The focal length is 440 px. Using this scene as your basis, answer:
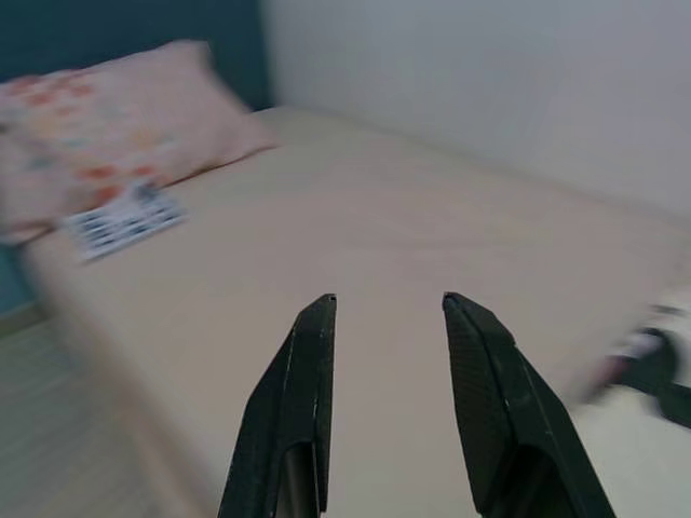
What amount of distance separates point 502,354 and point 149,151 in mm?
1079

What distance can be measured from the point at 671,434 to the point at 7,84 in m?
1.266

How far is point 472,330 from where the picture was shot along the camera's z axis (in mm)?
88

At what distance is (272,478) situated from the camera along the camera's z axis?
0.203 ft

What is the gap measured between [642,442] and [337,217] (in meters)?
0.605

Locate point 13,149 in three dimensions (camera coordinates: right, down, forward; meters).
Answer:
(-0.684, -0.216, 0.892)

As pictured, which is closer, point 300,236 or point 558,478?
point 558,478

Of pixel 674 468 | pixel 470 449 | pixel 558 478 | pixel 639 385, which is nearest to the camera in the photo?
pixel 558 478

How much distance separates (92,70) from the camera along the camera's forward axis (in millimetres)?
1015

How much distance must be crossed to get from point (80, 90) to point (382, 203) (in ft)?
2.386

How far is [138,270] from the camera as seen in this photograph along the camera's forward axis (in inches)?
31.63

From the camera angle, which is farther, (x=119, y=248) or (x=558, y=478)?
(x=119, y=248)

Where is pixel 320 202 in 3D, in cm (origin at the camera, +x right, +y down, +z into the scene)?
(-5.6, -10.9, 91.5)

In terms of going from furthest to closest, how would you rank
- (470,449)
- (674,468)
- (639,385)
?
1. (639,385)
2. (674,468)
3. (470,449)

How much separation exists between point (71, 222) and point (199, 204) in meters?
0.250

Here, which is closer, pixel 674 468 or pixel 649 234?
pixel 674 468

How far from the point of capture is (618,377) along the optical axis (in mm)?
443

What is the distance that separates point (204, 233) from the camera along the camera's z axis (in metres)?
0.864

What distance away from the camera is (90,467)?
91.0 centimetres

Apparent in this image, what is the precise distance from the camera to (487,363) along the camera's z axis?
8.0 centimetres

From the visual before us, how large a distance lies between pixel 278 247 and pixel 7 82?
717 mm

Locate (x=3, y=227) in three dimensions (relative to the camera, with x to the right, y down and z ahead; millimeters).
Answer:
(-715, -58, 907)

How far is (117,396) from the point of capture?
2.448ft
